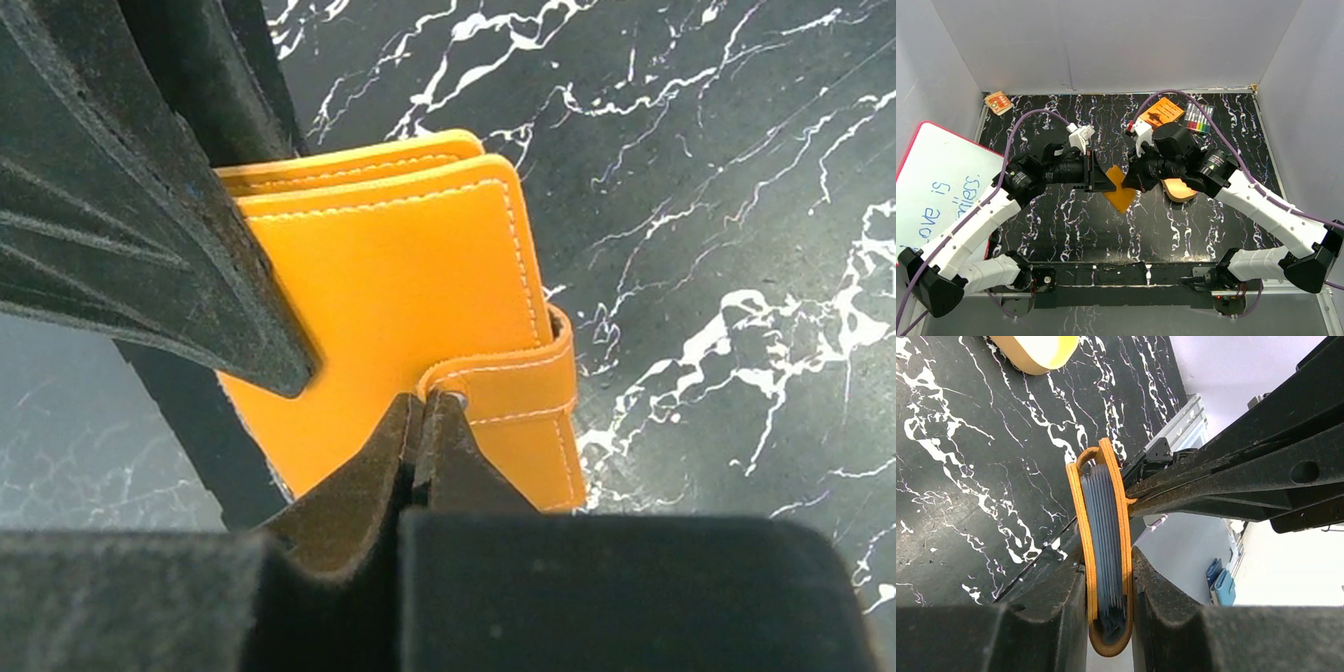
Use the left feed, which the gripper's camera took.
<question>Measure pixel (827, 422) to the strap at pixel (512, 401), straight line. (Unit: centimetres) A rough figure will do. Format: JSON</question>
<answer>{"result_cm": 26}</answer>
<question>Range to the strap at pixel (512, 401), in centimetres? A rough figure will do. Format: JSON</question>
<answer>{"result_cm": 15}</answer>
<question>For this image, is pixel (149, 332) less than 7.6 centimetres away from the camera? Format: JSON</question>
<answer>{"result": false}</answer>
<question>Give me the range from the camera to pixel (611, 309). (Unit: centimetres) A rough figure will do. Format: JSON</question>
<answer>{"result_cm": 38}</answer>
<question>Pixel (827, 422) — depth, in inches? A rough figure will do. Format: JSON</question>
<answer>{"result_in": 14}</answer>
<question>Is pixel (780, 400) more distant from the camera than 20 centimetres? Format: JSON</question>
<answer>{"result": true}</answer>
